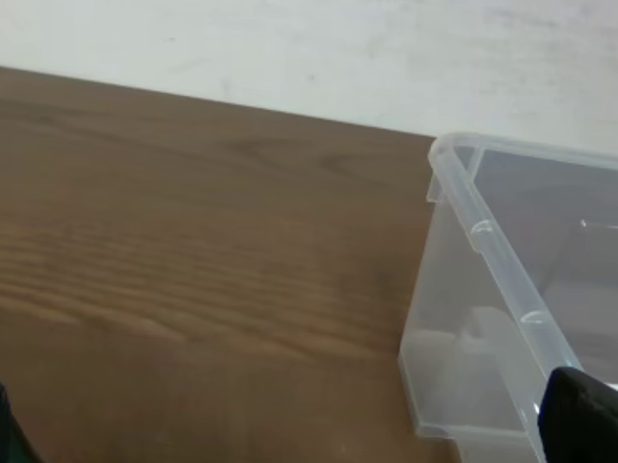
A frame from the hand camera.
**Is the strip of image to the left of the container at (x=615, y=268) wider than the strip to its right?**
yes

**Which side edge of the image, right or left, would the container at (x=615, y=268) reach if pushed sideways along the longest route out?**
left

